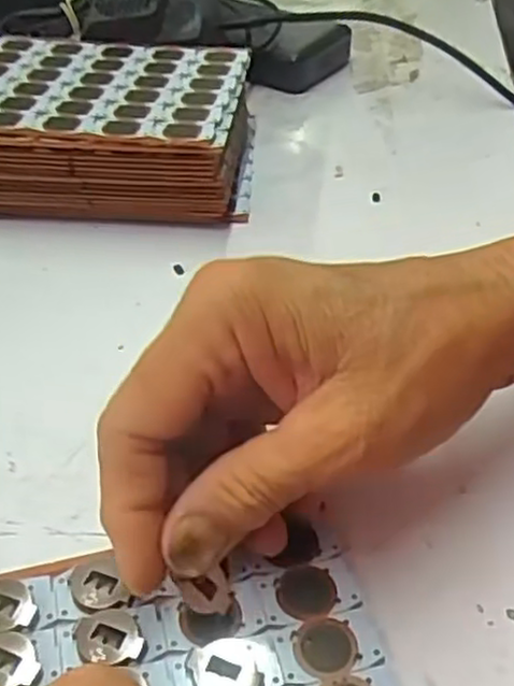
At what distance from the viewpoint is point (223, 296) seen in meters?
0.198

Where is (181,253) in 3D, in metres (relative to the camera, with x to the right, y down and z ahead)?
(-0.037, -0.044, 0.370)

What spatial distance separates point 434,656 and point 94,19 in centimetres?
38.7

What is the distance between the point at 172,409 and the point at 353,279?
6.0cm

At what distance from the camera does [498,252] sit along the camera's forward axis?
0.734ft

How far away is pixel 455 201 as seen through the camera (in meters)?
0.407

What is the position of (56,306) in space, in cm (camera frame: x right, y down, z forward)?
(-9.0, -1.6, 33.4)

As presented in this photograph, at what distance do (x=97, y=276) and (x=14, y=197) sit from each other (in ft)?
0.210

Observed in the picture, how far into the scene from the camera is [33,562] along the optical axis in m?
0.234

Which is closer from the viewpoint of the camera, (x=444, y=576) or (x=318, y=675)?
(x=318, y=675)

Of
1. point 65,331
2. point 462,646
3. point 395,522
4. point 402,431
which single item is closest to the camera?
point 402,431

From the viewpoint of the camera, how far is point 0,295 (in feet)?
1.116

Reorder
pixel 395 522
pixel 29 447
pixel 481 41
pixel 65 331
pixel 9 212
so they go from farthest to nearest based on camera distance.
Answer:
1. pixel 481 41
2. pixel 9 212
3. pixel 65 331
4. pixel 29 447
5. pixel 395 522

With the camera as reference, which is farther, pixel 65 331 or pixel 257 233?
pixel 257 233

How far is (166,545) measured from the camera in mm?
204

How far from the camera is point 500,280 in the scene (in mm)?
210

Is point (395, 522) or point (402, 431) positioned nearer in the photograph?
point (402, 431)

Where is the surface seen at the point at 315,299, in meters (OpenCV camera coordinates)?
(0.015, -0.011, 0.197)

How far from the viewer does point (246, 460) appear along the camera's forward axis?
20.3cm

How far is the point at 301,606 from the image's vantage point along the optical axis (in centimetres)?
22.3

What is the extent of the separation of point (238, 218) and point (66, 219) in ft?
0.289

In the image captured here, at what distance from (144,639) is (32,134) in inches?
9.71

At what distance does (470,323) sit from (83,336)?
0.589 feet
